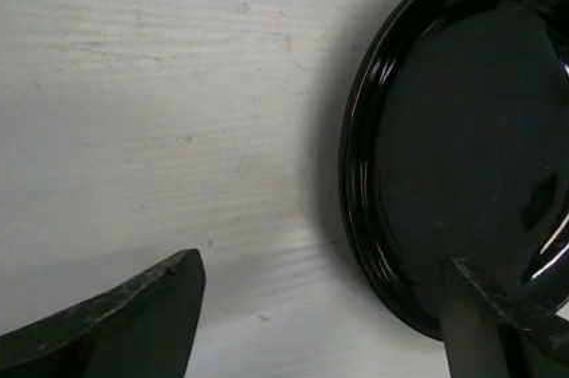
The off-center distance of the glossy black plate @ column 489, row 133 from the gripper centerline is 6.5 cm right.
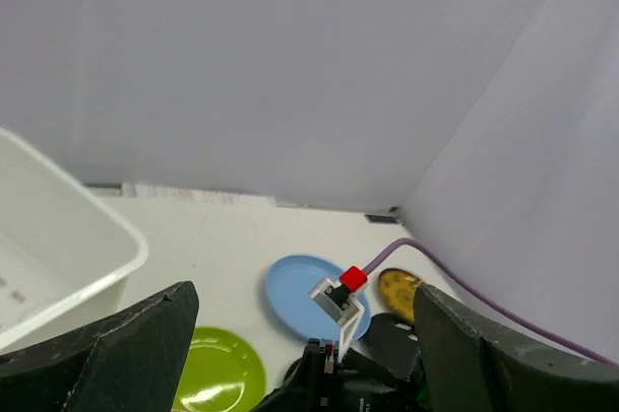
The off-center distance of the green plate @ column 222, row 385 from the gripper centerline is 12.2 cm left.
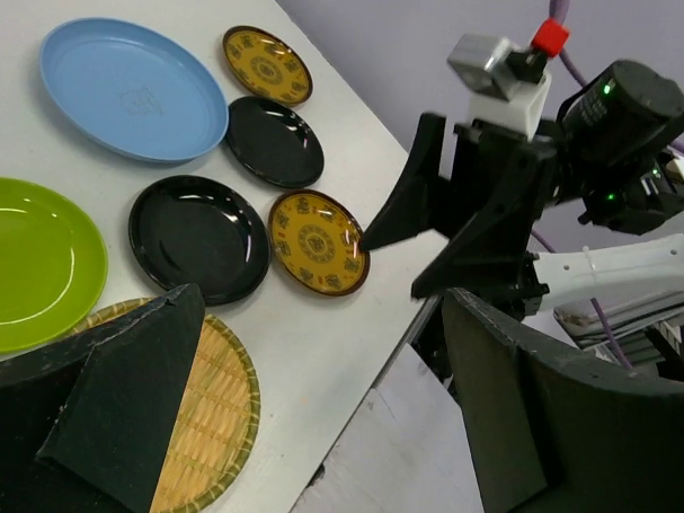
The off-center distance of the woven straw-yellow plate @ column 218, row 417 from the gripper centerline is 9.8 cm left.
